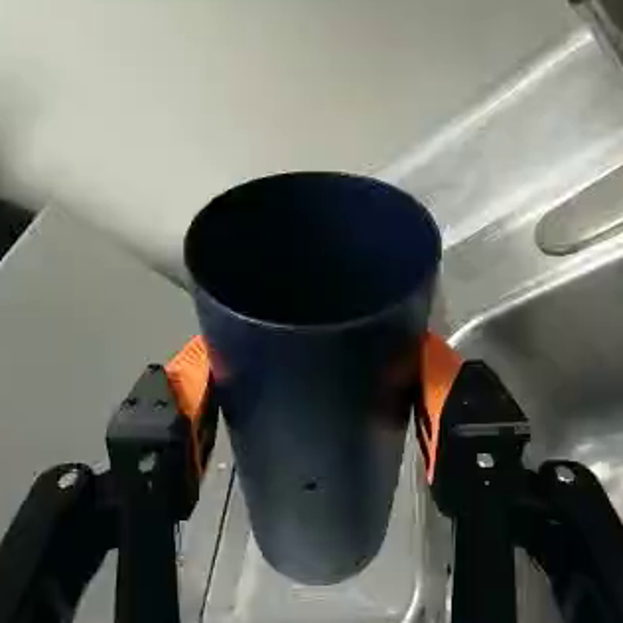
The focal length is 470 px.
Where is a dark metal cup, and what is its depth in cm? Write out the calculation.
Pixel: (314, 265)
Edges: (296, 175), (380, 546)
Apparent span = √((380 - 296)² + (546 - 175)²) = 380 px
Physical span ≈ 15.5 cm
Distance from the camera = focal length · physical span / apparent span = 470 · 15.5 / 380 = 19.2 cm
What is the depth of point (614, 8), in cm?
26.4
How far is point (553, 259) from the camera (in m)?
0.383
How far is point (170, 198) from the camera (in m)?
0.555
